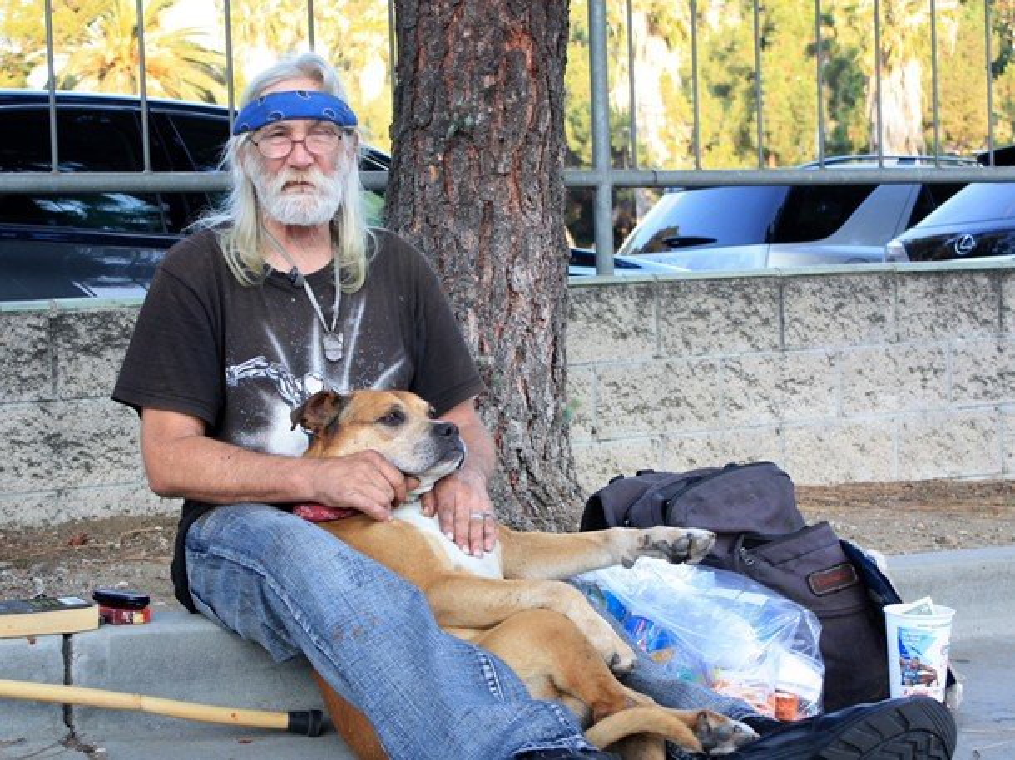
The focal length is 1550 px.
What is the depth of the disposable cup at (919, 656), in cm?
391.0
